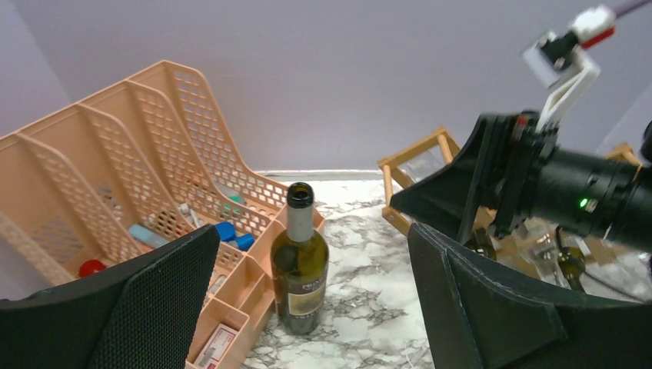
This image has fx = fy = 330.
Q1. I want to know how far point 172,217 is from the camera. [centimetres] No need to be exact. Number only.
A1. 56

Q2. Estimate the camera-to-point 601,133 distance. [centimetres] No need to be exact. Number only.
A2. 81

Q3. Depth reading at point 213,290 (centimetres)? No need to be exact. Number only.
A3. 56

